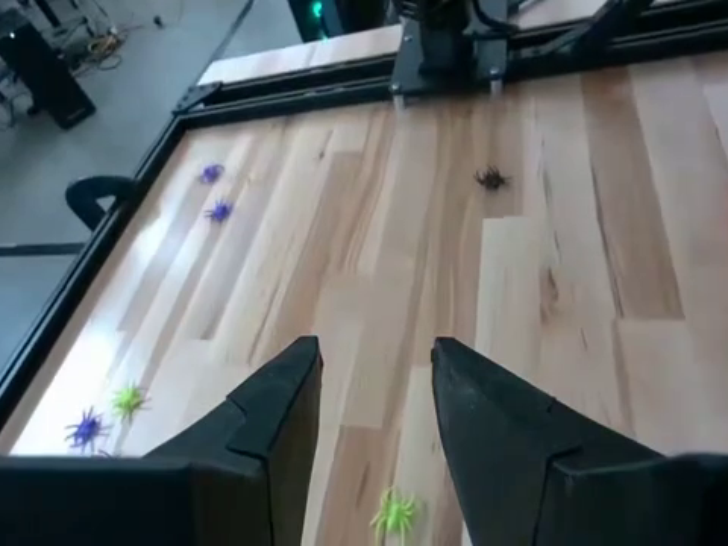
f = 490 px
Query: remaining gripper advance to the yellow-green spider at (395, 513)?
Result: 136 mm
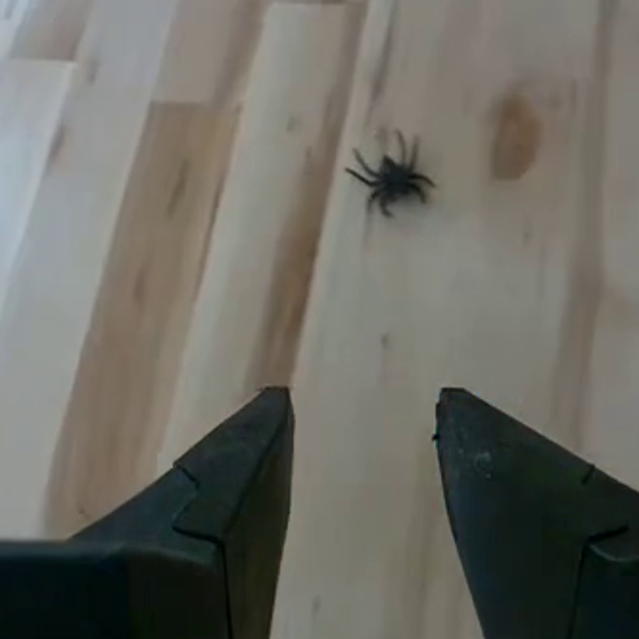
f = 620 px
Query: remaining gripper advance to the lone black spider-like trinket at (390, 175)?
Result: 141 mm
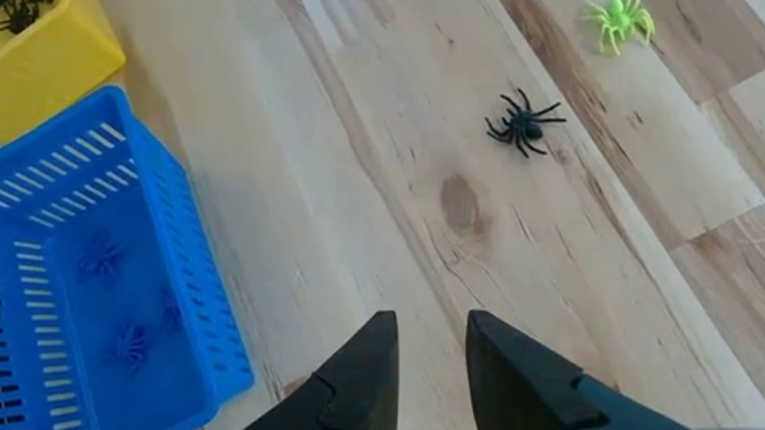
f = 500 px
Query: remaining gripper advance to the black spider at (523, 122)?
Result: 137 mm
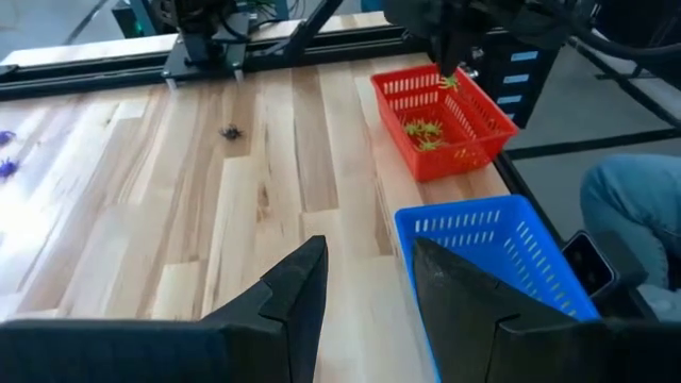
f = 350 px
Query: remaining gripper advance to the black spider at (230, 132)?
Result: 363 mm
